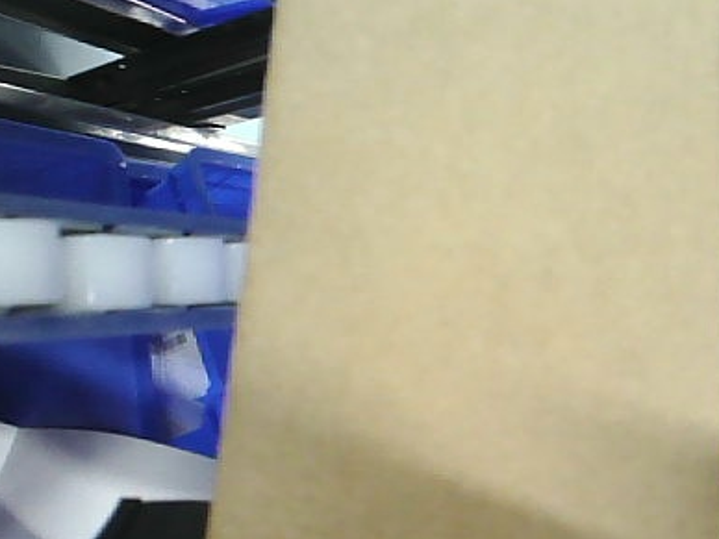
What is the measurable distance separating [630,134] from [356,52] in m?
0.029

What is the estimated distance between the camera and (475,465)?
0.087m

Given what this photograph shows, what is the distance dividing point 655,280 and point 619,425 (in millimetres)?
14

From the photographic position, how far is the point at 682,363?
0.281ft

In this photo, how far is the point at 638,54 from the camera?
0.301 feet

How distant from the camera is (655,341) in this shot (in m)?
0.086

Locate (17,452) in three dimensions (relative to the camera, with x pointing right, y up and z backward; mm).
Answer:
(-285, -154, -793)

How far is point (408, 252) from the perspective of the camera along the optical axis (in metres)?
0.091

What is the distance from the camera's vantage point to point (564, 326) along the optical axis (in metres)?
0.087

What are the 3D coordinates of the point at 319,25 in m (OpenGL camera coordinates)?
(-0.004, 0.025, -0.097)

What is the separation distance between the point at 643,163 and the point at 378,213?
0.027m

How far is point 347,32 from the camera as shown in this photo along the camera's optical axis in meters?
0.097

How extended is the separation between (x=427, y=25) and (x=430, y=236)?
0.072ft

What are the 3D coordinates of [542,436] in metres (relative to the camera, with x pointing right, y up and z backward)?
(0.018, -0.016, -0.087)

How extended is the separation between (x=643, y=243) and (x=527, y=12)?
0.088 feet

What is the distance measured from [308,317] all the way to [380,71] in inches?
1.04

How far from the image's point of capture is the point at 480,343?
89 millimetres

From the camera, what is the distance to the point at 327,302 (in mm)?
92
